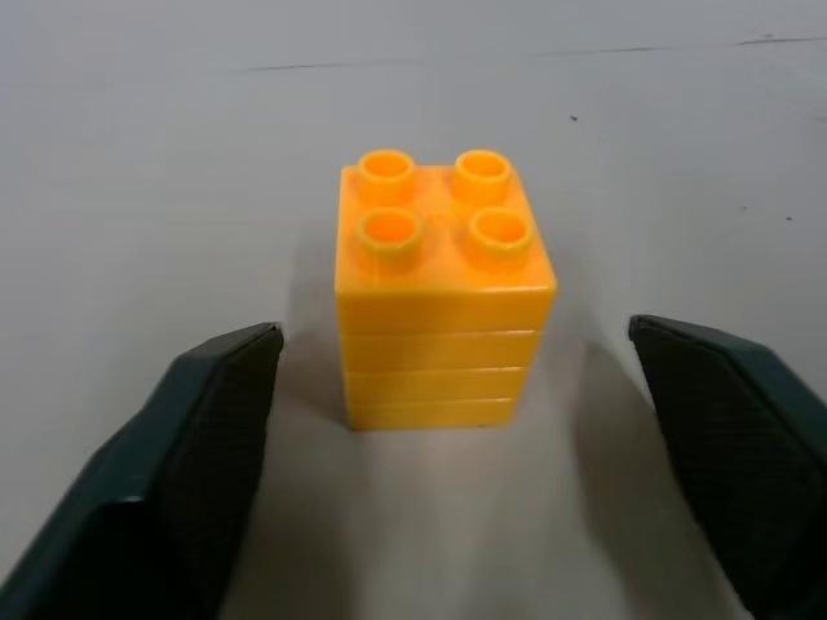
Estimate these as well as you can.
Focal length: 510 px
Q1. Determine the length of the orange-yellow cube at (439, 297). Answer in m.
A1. 0.049 meters

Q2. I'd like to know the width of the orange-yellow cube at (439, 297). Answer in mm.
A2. 32 millimeters

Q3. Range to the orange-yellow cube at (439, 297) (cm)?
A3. 7.4 centimeters

